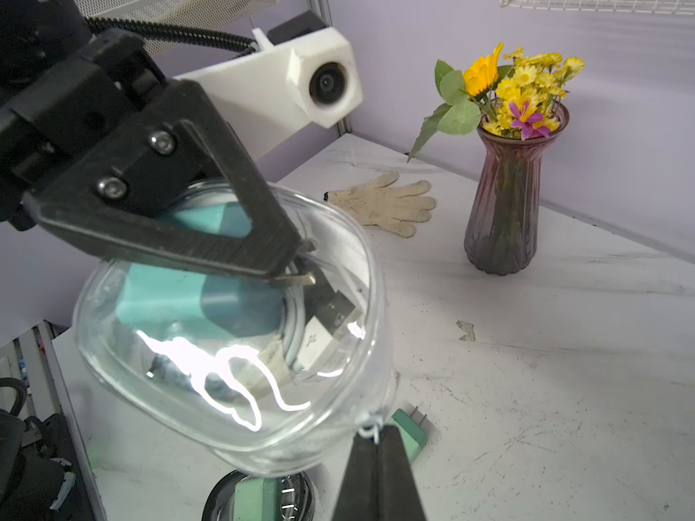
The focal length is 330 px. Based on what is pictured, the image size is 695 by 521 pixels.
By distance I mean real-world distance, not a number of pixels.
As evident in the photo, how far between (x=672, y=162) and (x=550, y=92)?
26.3 cm

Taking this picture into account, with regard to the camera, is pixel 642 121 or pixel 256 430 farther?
pixel 642 121

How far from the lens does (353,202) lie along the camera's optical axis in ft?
2.107

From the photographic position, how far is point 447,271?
500mm

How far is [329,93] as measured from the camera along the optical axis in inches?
6.58

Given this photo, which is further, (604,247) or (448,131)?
(604,247)

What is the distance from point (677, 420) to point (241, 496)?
461mm

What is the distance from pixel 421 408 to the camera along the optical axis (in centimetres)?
38.4

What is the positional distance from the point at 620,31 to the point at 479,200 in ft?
0.821

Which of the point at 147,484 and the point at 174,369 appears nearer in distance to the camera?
the point at 174,369

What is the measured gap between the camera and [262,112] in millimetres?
165

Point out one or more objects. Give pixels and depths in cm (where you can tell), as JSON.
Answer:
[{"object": "vase", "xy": [503, 209], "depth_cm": 40.5}, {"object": "coiled white cable", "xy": [318, 323]}, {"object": "teal-blue plug adapter", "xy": [187, 287], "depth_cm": 10.3}]

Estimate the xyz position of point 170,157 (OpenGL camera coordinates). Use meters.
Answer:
(-0.061, 0.034, -0.119)

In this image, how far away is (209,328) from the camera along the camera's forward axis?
104 mm

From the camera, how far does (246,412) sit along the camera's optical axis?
0.094 meters

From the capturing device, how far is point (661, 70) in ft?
1.188

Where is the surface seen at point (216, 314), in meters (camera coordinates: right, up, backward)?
(-0.039, -0.015, -0.101)

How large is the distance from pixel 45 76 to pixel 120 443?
0.470m
